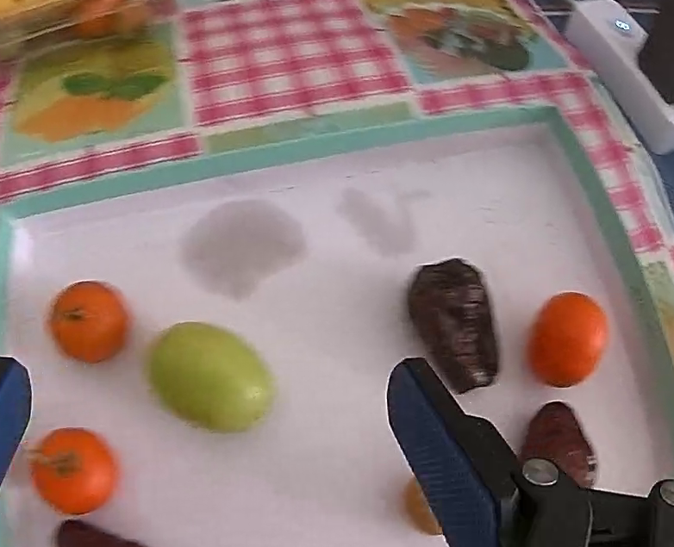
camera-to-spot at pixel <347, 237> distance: 9.9 inches.
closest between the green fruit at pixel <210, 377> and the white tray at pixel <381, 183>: The green fruit.
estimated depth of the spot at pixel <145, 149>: 10.4 inches.
